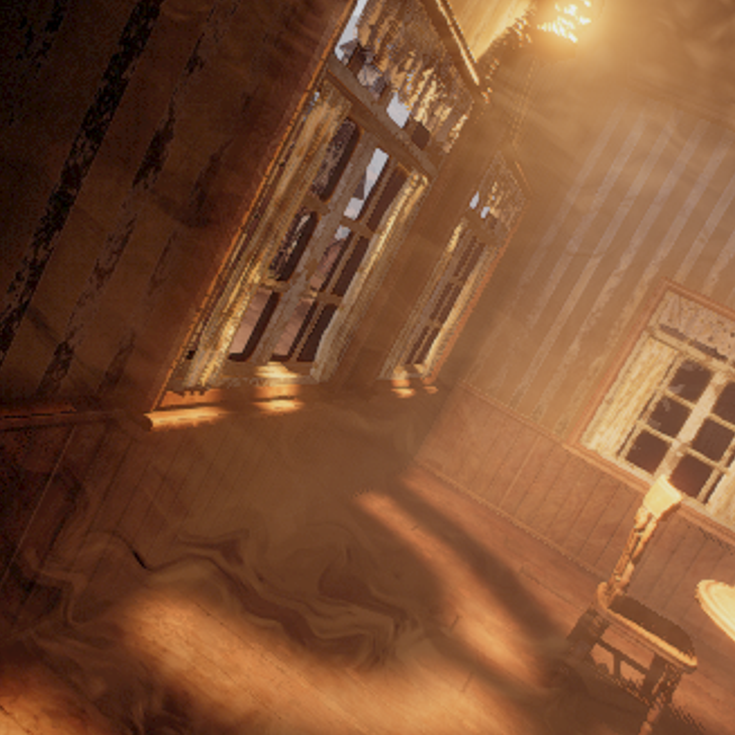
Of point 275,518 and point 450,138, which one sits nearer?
point 450,138

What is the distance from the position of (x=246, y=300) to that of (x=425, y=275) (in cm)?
171

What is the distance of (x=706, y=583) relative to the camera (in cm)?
399

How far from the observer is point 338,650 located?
3122 mm

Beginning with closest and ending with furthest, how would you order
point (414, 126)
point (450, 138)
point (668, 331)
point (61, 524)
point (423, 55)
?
point (61, 524)
point (423, 55)
point (414, 126)
point (450, 138)
point (668, 331)

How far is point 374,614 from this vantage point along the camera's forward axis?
3579mm

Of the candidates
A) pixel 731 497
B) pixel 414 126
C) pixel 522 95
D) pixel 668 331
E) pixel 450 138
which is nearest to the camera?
pixel 414 126

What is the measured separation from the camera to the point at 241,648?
2799 millimetres

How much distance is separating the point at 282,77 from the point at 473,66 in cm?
125

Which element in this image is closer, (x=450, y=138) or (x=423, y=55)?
(x=423, y=55)

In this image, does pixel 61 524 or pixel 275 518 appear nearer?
pixel 61 524

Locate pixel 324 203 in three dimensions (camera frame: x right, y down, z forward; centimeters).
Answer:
(-16, -63, 274)

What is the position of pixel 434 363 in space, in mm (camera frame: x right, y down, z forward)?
(491, -41, 5265)

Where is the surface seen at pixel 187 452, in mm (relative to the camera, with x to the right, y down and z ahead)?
(-654, 306, 2617)

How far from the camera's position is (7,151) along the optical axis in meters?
1.37

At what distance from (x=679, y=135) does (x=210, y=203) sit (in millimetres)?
5208

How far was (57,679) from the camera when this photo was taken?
2202 millimetres

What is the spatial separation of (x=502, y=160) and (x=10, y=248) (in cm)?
323

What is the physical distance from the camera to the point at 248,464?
319cm

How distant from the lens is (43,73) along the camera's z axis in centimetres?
135

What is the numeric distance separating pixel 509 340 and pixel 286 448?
342 centimetres

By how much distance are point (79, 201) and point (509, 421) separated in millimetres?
5231

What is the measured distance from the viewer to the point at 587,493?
6.19m
